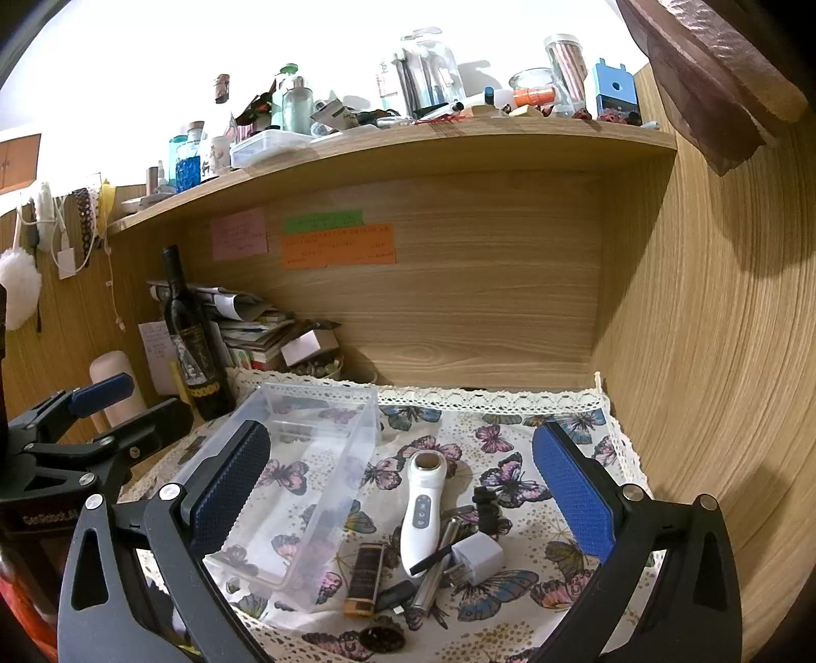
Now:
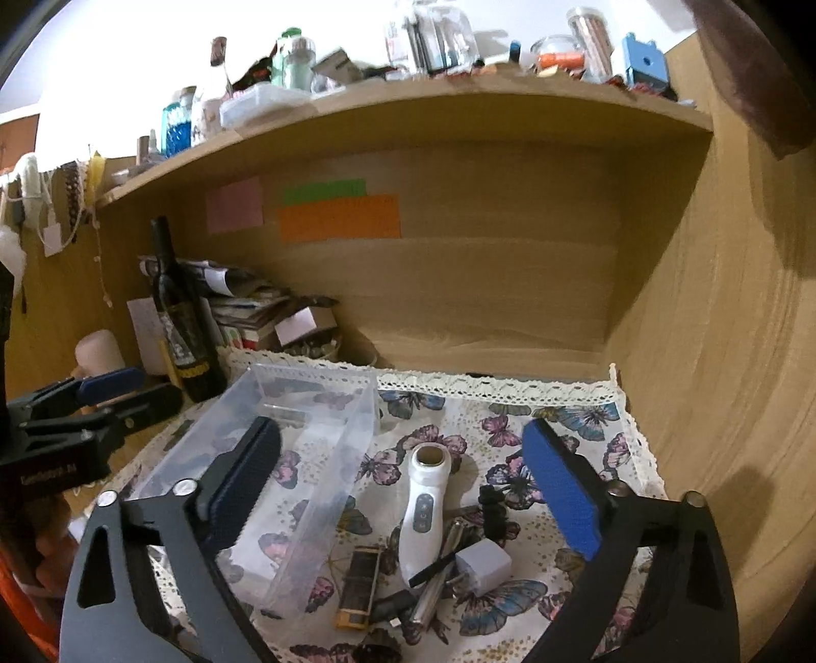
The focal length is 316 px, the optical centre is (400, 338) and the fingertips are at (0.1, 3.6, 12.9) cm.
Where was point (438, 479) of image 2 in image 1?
[435, 482]
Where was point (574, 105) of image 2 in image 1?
[543, 139]
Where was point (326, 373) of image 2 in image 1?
[330, 391]
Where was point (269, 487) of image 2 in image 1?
[280, 495]
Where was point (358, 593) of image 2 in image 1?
[364, 584]
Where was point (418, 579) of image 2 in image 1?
[418, 568]
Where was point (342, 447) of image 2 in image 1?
[346, 457]
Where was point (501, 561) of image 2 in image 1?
[493, 551]
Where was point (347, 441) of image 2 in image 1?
[350, 452]
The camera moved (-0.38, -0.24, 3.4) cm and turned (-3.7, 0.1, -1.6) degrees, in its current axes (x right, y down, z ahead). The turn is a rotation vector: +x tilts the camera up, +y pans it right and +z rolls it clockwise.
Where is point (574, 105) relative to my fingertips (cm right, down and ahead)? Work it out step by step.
Same point in image 1: (543, 139)
Lens distortion: too large to triangulate
Depth by eye: about 15.1 cm
Right of the camera: about 12.3 cm
Down from the camera: about -16.5 cm
Offset = (right, down, depth) - fingertips = (12.3, -16.5, 15.1) - (0.1, 3.6, 12.9) = (12.2, -20.1, 2.2) cm
Is that point where the fingertips would close? no
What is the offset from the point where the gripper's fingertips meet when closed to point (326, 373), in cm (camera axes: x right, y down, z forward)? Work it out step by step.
Same point in image 1: (330, 391)
Lens distortion: small
Without the rotation = (330, 391) rotated by (3.7, -0.1, 1.6) degrees = (329, 368)
Shift in y = 368 - 373 = -5 px, too small to triangulate
Depth by eye: about 34.0 cm
Right of the camera = (x - centre x) * depth / focal length = (326 - 400) * 34.0 / 316 = -8.0 cm
Down from the camera = (y - centre y) * depth / focal length = (373 - 338) * 34.0 / 316 = 3.8 cm
Offset = (right, down, depth) - fingertips = (-8.0, 3.8, 34.0) - (0.1, 3.6, 12.9) = (-8.1, 0.2, 21.1) cm
Is that point where the fingertips would close? no
